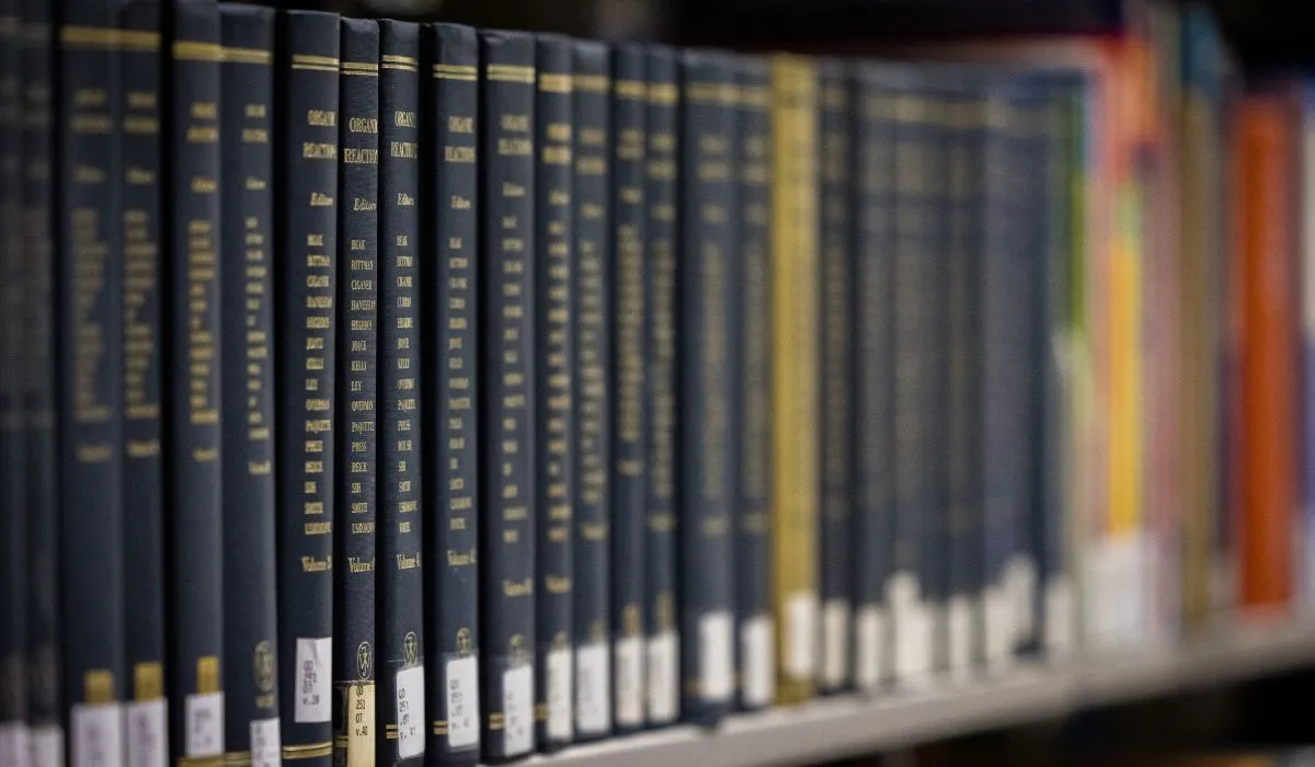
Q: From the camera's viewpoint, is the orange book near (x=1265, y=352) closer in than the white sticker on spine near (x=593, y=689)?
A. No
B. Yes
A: A. No
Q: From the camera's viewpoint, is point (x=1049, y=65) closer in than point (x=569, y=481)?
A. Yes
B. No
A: B. No
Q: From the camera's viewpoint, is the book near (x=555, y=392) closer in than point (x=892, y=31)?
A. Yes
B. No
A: A. Yes
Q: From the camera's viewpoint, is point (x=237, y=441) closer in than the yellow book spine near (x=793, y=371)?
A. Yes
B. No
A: A. Yes
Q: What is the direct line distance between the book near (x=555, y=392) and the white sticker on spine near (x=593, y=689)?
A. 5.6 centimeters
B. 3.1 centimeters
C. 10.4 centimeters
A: C. 10.4 centimeters
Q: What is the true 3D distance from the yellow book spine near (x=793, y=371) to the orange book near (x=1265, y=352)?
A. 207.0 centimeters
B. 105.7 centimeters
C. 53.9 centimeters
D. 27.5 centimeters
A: D. 27.5 centimeters
